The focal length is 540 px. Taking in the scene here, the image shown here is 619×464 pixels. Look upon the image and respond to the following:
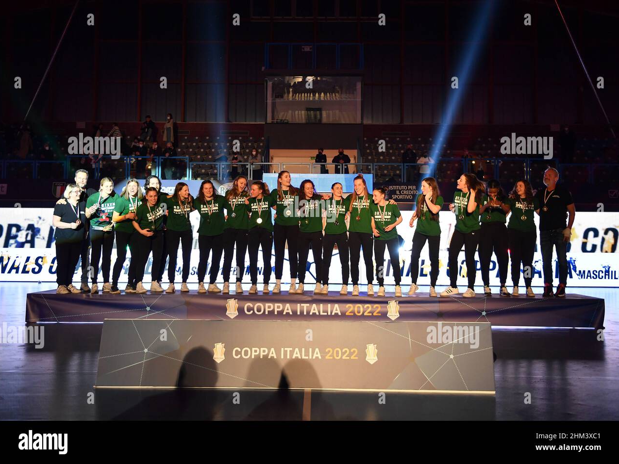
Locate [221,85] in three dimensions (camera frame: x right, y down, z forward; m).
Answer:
(-3.70, -6.18, 22.91)

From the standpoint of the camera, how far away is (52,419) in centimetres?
394

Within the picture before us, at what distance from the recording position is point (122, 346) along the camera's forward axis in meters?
4.74

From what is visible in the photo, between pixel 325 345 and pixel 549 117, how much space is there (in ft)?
69.4

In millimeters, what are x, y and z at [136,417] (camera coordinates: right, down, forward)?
(-1294, 1387, 4075)

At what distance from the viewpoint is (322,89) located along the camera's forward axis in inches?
713

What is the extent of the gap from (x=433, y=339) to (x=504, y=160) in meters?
11.8

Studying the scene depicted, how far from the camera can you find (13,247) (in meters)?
13.2

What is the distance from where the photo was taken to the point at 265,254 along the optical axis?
808cm

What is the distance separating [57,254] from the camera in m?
7.75

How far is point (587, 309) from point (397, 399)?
4.56m

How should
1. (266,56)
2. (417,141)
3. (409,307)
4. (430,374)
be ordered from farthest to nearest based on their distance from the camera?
1. (417,141)
2. (266,56)
3. (409,307)
4. (430,374)

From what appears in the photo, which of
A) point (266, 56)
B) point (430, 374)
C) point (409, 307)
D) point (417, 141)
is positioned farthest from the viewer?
point (417, 141)

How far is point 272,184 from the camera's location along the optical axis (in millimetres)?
14821

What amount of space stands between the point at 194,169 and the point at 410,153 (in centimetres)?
780

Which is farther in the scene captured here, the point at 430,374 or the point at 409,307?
the point at 409,307

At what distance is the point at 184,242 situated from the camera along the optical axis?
8.11m

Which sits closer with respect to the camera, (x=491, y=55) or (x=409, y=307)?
(x=409, y=307)

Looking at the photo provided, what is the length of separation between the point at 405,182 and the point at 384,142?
727 cm

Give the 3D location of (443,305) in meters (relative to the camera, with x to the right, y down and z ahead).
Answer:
(1.90, 1.04, 7.67)

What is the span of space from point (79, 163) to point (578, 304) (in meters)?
13.8

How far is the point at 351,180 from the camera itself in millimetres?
15031

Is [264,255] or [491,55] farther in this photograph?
[491,55]
